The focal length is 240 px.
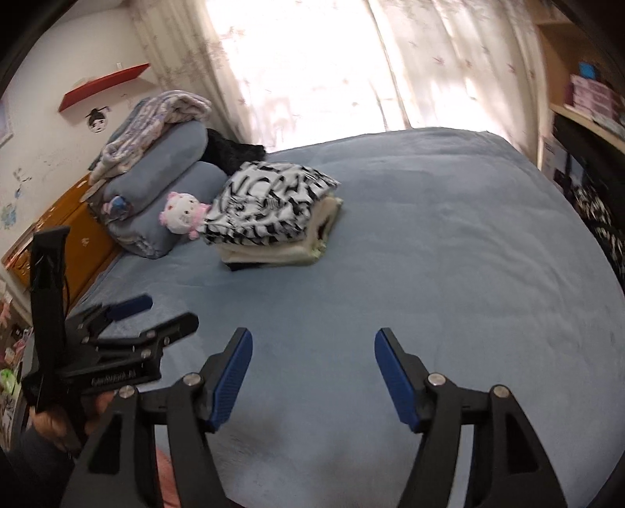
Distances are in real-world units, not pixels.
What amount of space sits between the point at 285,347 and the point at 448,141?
3.380 ft

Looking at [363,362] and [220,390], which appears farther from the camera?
[363,362]

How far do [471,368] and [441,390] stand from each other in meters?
0.28

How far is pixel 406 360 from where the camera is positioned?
0.09 meters

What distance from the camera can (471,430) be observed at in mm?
200

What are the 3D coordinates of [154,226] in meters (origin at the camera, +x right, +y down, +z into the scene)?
(-0.596, -0.158, 0.755)

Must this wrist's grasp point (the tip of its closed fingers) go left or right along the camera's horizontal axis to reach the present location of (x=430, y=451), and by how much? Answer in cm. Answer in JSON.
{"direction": "right", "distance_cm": 3.1}

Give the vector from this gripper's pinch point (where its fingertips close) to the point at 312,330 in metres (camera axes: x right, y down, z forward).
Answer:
(-0.001, 0.068, 0.262)

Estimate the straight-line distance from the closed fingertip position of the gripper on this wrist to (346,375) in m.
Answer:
0.23

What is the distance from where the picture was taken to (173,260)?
2.425 ft

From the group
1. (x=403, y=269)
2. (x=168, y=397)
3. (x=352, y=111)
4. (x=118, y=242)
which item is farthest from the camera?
(x=352, y=111)

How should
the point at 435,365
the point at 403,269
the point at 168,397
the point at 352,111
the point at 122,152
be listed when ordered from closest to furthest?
1. the point at 168,397
2. the point at 435,365
3. the point at 403,269
4. the point at 122,152
5. the point at 352,111

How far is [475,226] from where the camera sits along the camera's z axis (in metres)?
0.45

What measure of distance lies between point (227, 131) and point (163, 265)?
3.426 ft

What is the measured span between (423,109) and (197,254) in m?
1.29

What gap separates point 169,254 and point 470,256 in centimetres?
92.4

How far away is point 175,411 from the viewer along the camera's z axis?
0.195ft

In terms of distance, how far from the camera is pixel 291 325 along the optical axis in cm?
41.0

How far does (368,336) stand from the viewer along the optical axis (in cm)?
35.4

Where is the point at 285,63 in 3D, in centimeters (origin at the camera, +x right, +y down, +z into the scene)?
(-15.1, -115.9, 98.2)

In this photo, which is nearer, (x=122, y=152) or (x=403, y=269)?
(x=403, y=269)

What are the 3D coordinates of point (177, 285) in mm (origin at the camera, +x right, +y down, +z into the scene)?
(-395, 49, 620)

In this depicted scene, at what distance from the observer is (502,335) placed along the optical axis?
0.886ft

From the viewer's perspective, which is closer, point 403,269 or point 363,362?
point 363,362

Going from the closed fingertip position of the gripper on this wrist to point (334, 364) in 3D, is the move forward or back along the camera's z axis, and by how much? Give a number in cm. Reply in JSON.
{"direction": "forward", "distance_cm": 20.6}

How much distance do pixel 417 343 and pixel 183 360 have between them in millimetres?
437

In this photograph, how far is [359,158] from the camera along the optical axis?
2.889 feet
